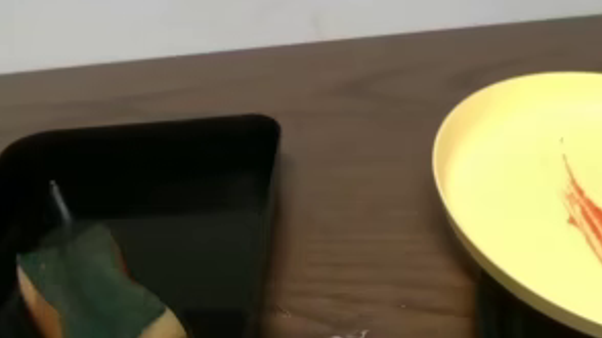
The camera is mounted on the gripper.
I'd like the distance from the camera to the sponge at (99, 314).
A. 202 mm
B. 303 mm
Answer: B
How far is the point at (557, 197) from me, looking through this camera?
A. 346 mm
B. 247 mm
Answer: A
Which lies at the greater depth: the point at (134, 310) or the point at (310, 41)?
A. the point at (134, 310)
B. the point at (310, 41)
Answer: B
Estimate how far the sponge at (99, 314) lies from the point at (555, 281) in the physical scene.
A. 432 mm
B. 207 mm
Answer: B
